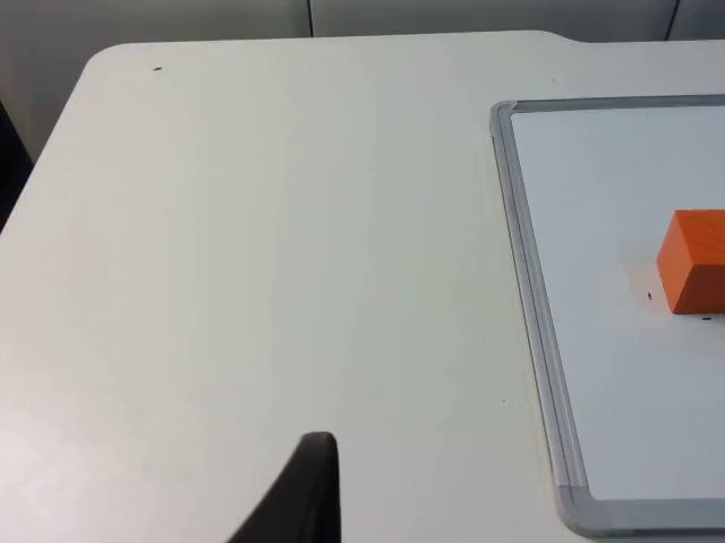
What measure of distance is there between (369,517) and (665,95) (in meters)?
0.475

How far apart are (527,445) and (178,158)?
0.387 metres

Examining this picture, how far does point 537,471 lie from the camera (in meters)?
0.409

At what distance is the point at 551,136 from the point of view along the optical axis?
0.610 meters

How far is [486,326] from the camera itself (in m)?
0.480

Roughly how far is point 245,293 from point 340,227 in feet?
0.313

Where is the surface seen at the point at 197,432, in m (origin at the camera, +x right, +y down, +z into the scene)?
(-0.104, 0.092, 0.430)

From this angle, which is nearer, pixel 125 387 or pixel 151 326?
pixel 125 387

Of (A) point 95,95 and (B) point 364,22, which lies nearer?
(A) point 95,95

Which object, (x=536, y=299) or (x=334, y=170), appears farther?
(x=334, y=170)

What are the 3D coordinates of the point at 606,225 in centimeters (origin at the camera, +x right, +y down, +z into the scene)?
(18.3, -4.5, 53.3)

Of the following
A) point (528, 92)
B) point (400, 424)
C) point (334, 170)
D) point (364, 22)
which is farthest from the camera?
point (364, 22)

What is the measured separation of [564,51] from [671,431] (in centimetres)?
43.6

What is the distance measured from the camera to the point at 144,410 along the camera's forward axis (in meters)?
0.442

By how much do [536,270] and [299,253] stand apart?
0.581 feet

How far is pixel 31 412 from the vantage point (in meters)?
0.442

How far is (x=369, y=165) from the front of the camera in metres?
0.599

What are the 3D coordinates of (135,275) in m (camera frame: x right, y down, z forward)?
(-0.172, -0.007, 0.520)

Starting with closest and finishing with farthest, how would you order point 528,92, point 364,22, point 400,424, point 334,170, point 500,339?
point 400,424, point 500,339, point 334,170, point 528,92, point 364,22

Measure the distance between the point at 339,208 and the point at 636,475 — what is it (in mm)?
295

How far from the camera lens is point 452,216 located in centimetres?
55.3

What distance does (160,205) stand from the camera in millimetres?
573

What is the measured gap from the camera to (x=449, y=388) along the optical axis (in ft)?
1.470
